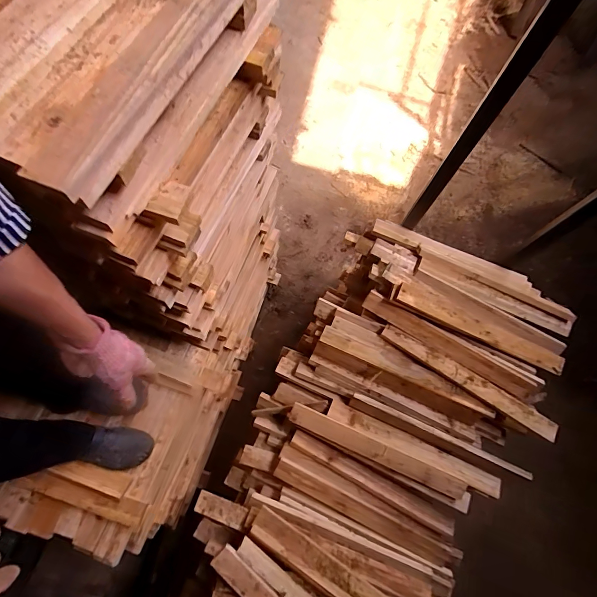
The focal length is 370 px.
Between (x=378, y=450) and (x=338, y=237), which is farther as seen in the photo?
(x=338, y=237)

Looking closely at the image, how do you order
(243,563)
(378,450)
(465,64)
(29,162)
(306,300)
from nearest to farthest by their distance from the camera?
(29,162) → (243,563) → (378,450) → (306,300) → (465,64)

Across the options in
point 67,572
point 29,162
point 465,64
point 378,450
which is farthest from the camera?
point 465,64

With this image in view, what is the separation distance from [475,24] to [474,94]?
0.429m

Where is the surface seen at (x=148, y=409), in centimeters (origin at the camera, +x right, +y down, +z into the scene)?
(-37.5, 27.6, 91.3)

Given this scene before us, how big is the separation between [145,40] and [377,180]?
1637mm

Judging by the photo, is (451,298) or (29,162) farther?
(451,298)

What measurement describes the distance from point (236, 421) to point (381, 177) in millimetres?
1418

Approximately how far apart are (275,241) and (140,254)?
2.781 feet

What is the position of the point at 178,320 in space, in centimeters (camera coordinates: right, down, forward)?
(-25.2, 4.5, 76.8)

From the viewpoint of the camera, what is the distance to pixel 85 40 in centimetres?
41.4

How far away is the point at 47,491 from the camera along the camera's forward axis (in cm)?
81.0

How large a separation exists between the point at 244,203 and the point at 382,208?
46.87 inches

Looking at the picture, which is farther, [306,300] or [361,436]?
[306,300]

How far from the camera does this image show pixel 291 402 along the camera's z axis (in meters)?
1.072

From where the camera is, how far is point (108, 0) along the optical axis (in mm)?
447

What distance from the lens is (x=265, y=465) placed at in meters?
1.034

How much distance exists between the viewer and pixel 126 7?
442mm

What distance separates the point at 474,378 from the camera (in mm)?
989

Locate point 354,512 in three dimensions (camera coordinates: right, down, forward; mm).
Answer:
(155, 592, 1012)

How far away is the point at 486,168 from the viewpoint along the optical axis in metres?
1.954

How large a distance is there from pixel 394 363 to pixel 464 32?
2231mm

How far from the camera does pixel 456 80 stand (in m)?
2.158
